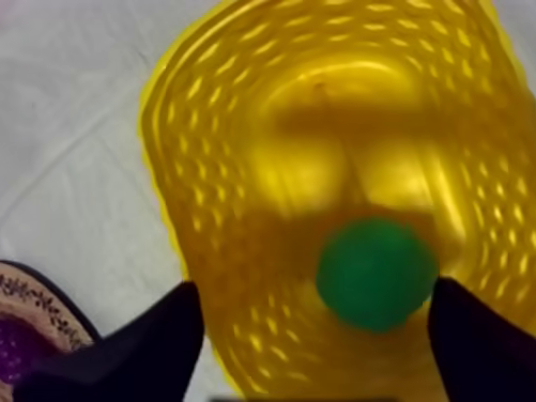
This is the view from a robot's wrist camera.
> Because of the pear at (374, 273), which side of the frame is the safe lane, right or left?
left
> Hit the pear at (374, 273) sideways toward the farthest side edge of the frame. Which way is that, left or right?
left
